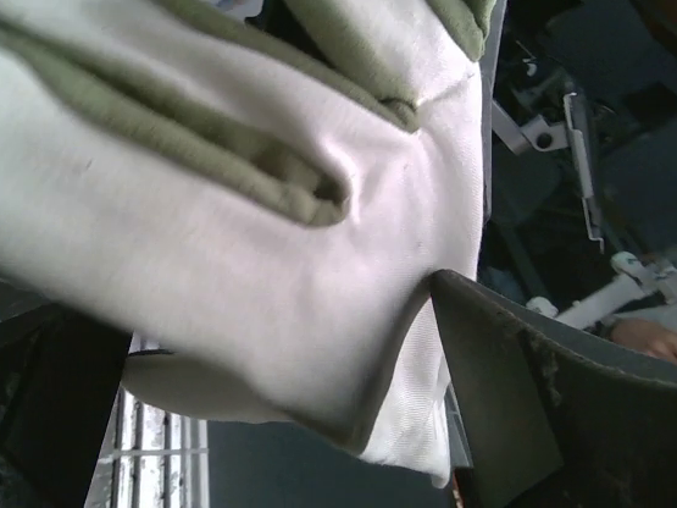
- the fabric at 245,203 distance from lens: 104 mm
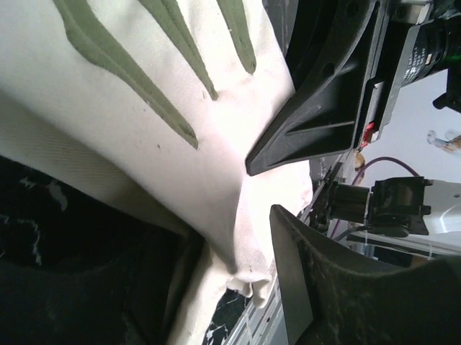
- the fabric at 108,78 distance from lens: 88 mm
